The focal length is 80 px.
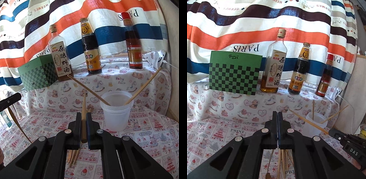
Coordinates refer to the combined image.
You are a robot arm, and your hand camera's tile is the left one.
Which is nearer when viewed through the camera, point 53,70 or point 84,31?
point 84,31

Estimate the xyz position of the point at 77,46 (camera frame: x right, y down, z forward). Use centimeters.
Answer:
(-5.1, -18.9, 33.1)

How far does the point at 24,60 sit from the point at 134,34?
578 mm

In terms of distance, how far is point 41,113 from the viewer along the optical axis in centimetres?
39.9

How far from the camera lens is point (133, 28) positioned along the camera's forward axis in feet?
0.788

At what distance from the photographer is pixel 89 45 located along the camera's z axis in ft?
0.955

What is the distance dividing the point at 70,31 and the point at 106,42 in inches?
6.69

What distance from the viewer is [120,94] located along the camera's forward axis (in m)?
0.265

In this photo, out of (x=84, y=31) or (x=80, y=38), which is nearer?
(x=84, y=31)

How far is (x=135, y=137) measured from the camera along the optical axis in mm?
191

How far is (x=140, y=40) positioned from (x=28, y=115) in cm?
72.6

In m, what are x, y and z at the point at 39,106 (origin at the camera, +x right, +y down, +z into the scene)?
(-0.267, 0.088, 0.393)

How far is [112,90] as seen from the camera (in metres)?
0.314

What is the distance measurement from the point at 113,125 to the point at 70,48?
0.342 m

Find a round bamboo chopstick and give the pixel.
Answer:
[84,110]

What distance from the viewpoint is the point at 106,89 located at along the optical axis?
12.43 inches

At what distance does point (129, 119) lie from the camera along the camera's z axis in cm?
26.6
